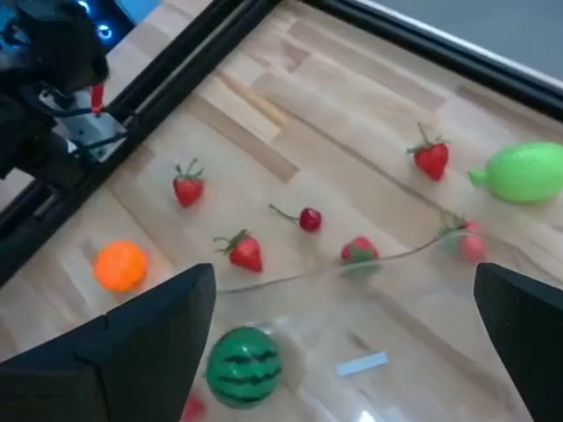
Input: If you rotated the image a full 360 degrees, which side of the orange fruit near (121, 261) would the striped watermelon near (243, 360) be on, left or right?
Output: right
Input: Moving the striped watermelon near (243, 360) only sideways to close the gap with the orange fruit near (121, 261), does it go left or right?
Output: left
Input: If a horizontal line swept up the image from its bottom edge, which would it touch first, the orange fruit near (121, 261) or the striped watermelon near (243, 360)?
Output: the striped watermelon
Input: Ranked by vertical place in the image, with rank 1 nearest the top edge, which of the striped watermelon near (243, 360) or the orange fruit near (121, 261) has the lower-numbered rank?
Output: the orange fruit
